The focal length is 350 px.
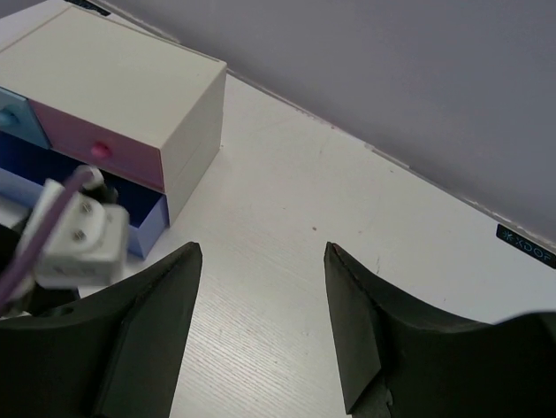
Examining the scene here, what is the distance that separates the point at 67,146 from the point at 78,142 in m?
0.026

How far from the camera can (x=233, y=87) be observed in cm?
67.8

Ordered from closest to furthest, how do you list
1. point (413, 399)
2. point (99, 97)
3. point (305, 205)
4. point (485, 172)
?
point (413, 399), point (99, 97), point (305, 205), point (485, 172)

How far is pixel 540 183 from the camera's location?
57.1 centimetres

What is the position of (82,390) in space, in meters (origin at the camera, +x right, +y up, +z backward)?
(-0.036, -0.034, -0.063)

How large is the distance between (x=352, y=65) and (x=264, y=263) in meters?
0.371

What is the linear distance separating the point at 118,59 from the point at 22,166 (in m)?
0.208

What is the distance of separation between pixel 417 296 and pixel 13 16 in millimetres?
880

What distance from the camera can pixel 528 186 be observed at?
58.4 cm

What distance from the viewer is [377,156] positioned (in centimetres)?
64.6

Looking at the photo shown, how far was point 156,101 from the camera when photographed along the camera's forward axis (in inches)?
15.19

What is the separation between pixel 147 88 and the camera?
395 millimetres

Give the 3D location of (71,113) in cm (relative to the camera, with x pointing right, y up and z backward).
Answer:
(-21.4, 9.8, -35.5)

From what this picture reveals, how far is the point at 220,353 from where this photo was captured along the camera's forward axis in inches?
15.89

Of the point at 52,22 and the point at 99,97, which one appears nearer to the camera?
the point at 99,97

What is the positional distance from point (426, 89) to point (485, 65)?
0.088 metres

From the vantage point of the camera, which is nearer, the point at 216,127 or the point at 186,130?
the point at 186,130

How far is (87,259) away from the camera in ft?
0.572

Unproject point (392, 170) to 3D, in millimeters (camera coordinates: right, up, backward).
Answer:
(210, 70, -633)

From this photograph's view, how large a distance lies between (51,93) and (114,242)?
278 millimetres

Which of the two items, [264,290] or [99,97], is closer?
[99,97]

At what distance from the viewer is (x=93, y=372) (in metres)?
0.064

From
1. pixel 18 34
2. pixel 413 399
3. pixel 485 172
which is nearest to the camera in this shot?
pixel 413 399
